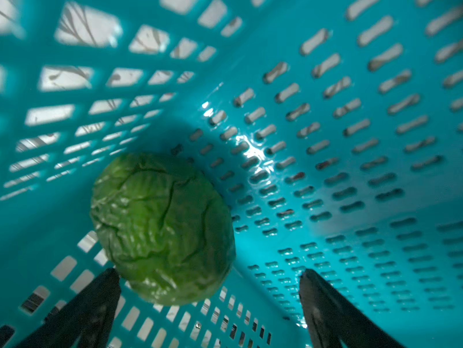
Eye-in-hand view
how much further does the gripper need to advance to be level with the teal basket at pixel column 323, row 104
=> Roughly 0.9 in.
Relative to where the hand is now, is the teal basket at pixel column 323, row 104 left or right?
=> I'd say right.
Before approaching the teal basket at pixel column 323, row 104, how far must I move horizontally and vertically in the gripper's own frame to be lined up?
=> It's 1.9 in right and 2.9 in up.
